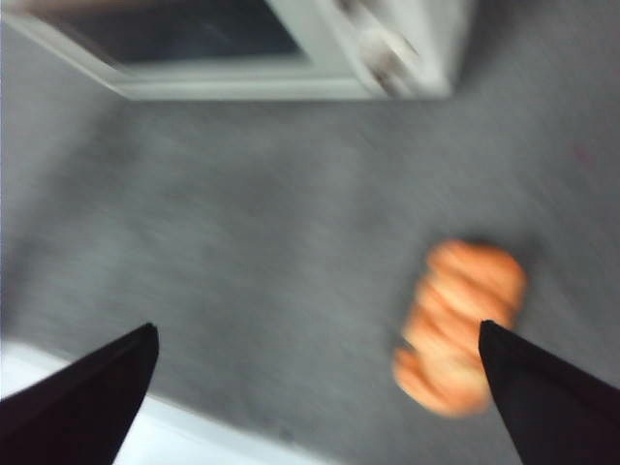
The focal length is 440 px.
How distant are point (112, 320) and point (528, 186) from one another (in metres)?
0.38

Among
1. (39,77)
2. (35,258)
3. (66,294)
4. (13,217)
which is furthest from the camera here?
(39,77)

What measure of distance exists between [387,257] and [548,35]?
0.20 metres

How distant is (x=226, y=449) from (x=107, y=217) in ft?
0.89

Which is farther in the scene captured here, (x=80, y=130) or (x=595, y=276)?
(x=80, y=130)

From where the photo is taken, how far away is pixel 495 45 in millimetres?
342

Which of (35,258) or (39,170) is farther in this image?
(39,170)

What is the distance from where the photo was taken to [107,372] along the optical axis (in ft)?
0.32

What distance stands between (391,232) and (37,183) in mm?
446

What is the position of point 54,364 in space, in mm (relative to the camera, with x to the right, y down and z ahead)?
(-265, 135, 442)

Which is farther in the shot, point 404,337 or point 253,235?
point 253,235

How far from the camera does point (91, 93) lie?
54.0 centimetres

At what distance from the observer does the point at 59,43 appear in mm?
402

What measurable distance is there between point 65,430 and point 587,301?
0.28m

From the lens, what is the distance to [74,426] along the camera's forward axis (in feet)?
0.29

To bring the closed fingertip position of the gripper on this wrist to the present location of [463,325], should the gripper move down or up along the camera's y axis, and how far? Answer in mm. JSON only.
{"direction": "down", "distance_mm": 26}

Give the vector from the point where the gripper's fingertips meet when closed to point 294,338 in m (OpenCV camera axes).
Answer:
(-0.020, 0.056, 0.223)

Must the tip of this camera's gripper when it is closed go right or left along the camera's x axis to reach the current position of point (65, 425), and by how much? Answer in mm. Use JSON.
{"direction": "left", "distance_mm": 50}

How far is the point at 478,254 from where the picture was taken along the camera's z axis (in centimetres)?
28.5

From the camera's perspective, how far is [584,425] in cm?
8.0

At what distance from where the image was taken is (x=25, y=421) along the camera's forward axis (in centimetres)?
7.5

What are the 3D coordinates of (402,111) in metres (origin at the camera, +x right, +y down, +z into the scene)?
(0.070, -0.099, 0.361)

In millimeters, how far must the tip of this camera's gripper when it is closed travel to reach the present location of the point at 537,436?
56

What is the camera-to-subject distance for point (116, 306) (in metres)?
0.43

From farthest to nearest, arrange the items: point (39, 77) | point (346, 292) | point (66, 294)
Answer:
point (39, 77)
point (66, 294)
point (346, 292)

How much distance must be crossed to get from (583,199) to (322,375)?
21.9 cm

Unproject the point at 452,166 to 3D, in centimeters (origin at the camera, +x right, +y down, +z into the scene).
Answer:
(10.2, -4.9, 33.1)
